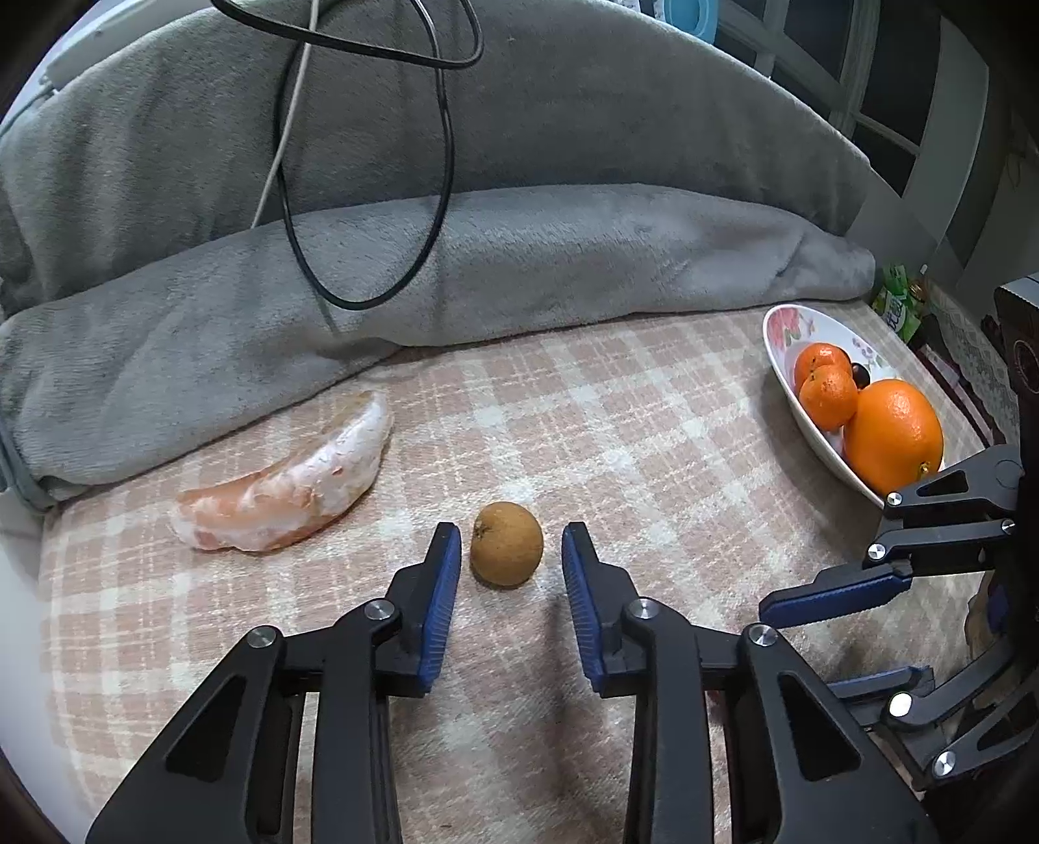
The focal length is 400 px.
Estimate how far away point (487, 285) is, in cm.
18.2
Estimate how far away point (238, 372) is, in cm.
14.5
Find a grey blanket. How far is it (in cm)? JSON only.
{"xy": [189, 335], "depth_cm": 13.4}
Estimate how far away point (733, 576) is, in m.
0.14
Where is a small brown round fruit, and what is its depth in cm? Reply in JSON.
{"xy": [506, 546], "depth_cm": 12.2}
